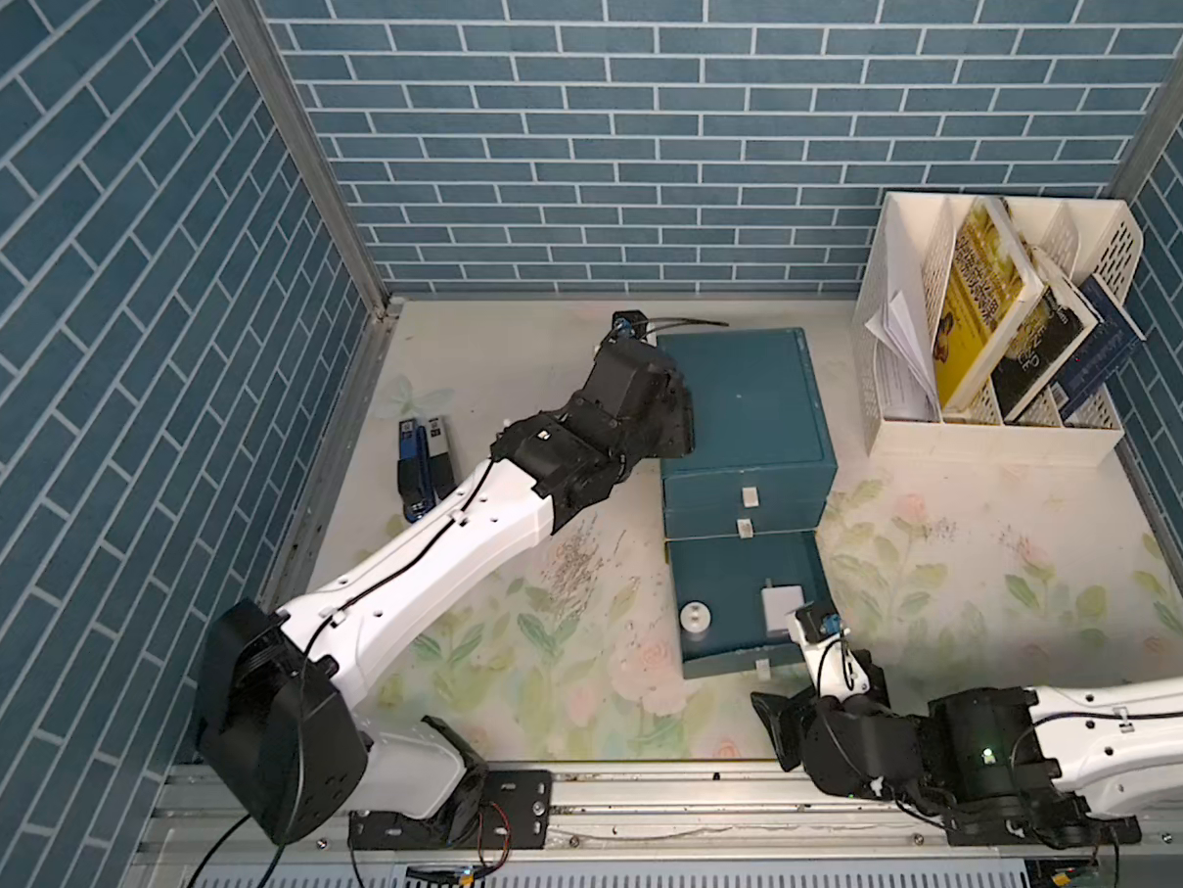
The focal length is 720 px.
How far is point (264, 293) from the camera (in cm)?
95.1
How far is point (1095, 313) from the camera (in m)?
0.927
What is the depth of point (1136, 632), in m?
0.892
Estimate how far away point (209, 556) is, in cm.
84.1
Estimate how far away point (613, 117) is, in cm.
101.3
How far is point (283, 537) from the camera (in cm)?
99.7
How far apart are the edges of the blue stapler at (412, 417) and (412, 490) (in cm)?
11.8
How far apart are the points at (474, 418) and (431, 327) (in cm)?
22.8
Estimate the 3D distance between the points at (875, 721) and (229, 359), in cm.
82.4
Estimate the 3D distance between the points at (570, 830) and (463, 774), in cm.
17.4
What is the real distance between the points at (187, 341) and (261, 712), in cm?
51.5
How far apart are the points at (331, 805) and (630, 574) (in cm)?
49.6
